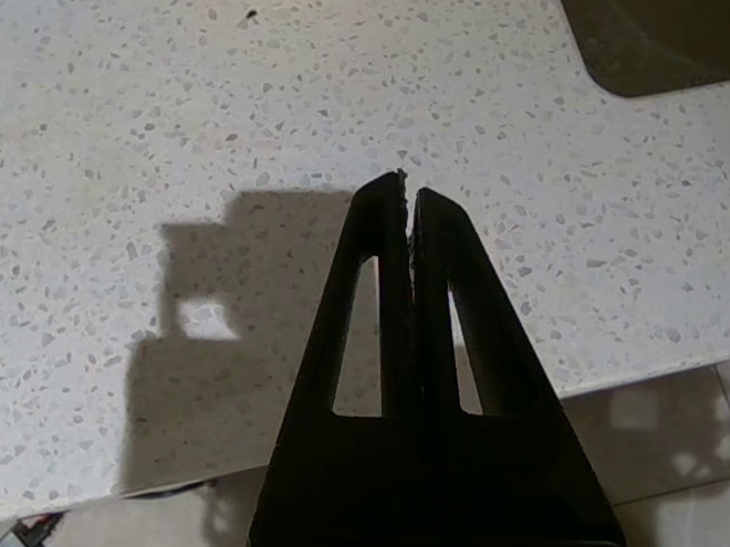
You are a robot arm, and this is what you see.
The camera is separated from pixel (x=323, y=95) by 255mm.
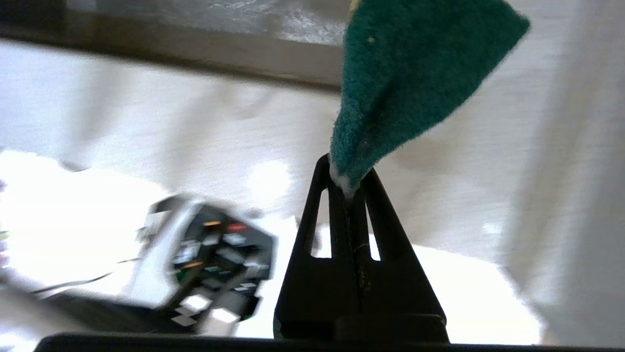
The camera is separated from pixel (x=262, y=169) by 255mm.
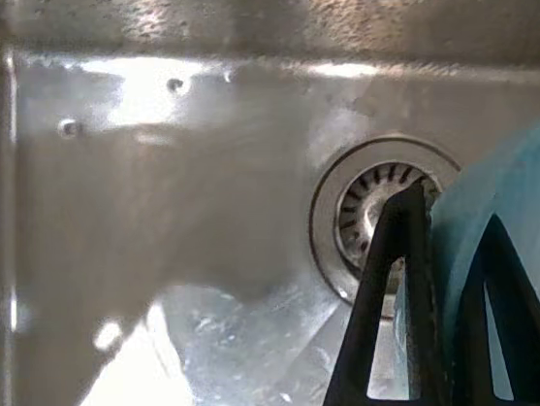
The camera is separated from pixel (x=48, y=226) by 394mm.
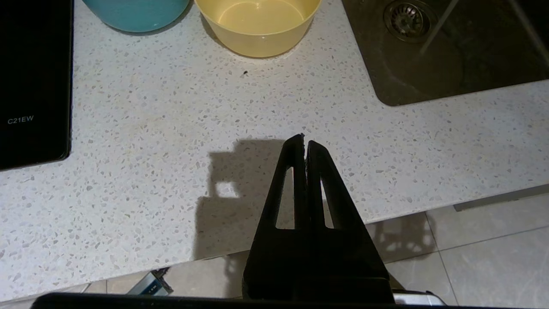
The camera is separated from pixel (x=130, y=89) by 260mm.
